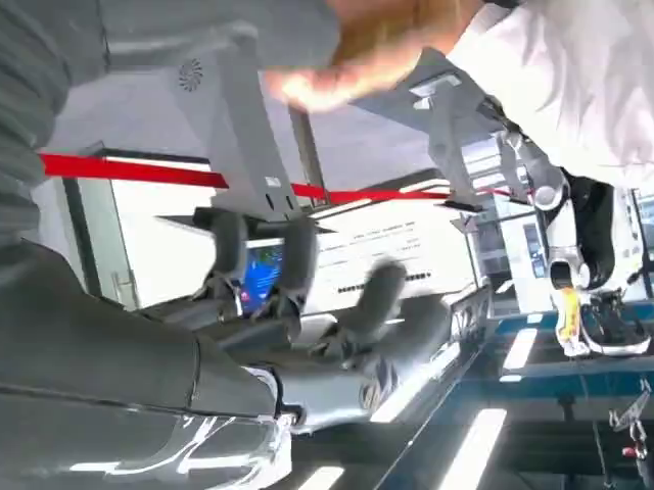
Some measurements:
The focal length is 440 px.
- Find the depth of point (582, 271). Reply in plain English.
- From where the picture was taken, point (582, 271) is about 1.4 m away.
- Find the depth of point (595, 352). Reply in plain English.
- From where the picture was taken, point (595, 352) is about 1.6 m away.
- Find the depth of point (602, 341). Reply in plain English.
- From where the picture was taken, point (602, 341) is about 1.6 m away.
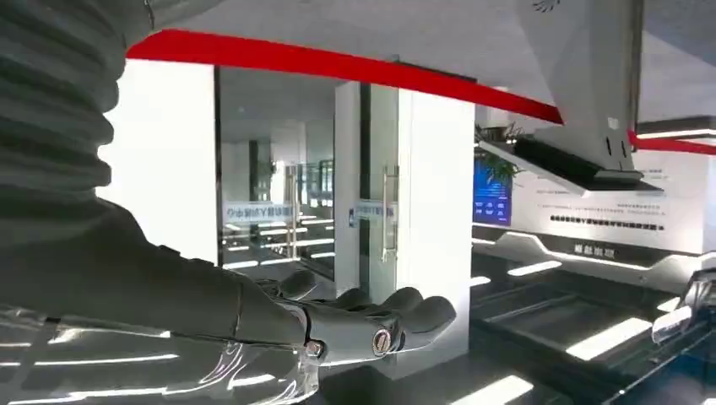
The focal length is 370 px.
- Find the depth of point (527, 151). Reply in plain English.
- From where the picture was taken, point (527, 151) is about 1.0 m away.
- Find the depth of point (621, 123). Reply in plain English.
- From where the picture was taken, point (621, 123) is about 0.9 m away.
